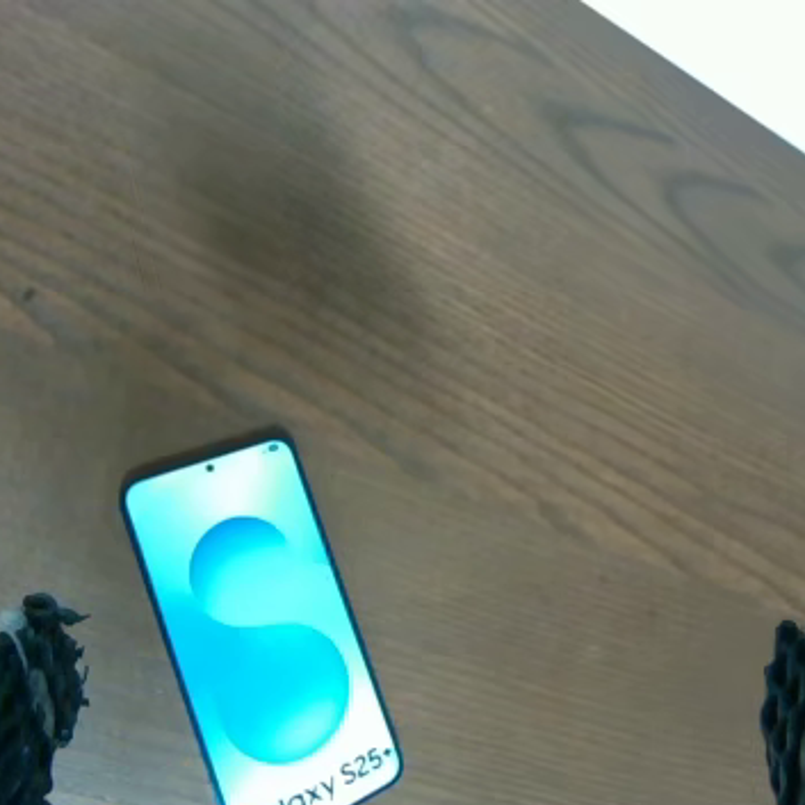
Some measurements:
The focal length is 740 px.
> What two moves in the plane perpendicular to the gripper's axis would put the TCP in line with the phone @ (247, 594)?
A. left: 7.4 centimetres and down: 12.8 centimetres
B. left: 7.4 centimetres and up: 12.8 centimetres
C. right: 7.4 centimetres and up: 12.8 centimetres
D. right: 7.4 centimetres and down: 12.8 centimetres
A
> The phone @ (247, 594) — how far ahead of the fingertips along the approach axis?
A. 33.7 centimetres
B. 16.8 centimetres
B
